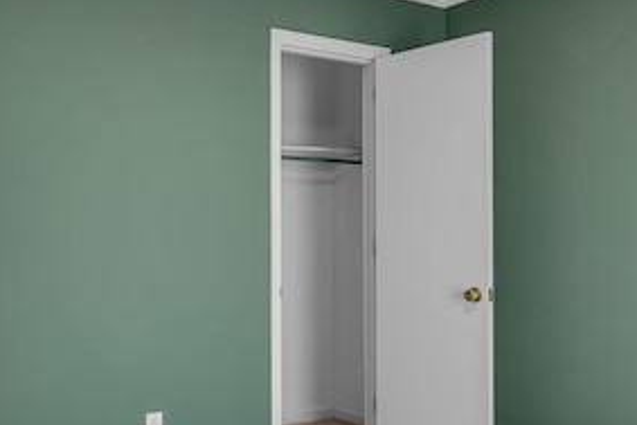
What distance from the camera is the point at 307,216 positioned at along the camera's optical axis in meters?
4.85

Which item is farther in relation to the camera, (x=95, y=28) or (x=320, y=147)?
(x=320, y=147)

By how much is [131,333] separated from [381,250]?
143cm

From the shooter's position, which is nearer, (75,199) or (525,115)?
(75,199)

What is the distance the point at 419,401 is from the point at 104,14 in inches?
91.2

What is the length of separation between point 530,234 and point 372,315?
0.88 meters

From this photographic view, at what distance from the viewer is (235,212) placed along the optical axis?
136 inches

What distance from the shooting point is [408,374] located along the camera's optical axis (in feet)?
12.6

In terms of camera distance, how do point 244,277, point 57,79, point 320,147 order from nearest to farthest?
point 57,79
point 244,277
point 320,147

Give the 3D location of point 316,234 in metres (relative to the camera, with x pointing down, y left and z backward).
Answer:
(0.14, 0.03, -4.89)

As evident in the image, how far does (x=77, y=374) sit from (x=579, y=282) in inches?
91.3

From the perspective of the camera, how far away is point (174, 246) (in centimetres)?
325

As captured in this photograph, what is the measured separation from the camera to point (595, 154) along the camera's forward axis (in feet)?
12.1

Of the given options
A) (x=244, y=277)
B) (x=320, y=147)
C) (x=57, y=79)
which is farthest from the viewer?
(x=320, y=147)

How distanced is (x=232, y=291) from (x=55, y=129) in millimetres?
1101

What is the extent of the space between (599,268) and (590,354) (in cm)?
39

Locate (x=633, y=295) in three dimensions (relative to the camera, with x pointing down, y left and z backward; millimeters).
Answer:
(359, -1329, -3561)

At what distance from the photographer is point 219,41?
342cm

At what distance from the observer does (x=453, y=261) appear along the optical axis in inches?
144

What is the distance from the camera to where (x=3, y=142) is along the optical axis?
2744 mm

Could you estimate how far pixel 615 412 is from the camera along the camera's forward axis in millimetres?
3605

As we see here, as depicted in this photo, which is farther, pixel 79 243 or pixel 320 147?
pixel 320 147

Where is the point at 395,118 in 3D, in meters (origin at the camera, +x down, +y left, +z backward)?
(-0.47, -0.36, -3.91)
